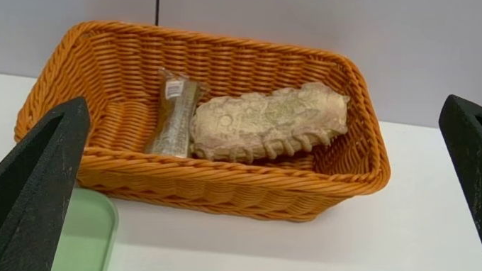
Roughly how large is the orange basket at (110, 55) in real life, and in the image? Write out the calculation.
Real size ≈ 29.5 cm
Edges: (28, 97), (384, 147)
Size in pixels = √((384 - 28)² + (147 - 97)²) = 359 px
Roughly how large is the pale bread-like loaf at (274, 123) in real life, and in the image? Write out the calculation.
Real size ≈ 14.2 cm
Edges: (192, 136), (346, 112)
Size in pixels = √((346 - 192)² + (136 - 112)²) = 156 px
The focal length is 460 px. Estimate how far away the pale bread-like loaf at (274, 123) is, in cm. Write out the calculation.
Depth = focal length × real size / size in pixels = 460 × 14.2 / 156 = 41.9 cm
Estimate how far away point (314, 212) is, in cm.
40.6
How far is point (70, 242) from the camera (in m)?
0.378
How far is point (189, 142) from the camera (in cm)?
42.4
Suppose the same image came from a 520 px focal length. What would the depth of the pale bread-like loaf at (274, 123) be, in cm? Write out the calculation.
Depth = focal length × real size / size in pixels = 520 × 14.2 / 156 = 47.3 cm
